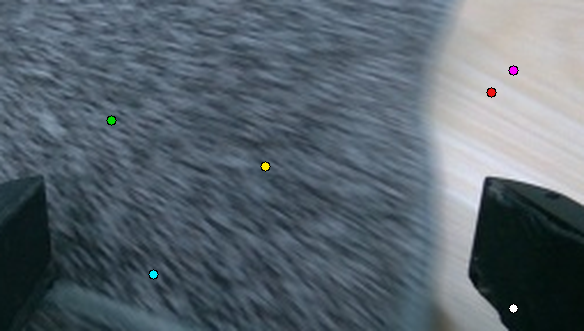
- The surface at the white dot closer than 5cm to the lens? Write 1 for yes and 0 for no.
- 0
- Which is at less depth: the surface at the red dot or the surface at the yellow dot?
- The surface at the yellow dot.
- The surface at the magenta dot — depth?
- 14.8cm.
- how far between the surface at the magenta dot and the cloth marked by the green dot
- 11.0cm.
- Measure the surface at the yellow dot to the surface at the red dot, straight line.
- 7.2cm.
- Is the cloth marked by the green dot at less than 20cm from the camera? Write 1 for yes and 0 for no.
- 1
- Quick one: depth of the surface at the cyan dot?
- 9.4cm.
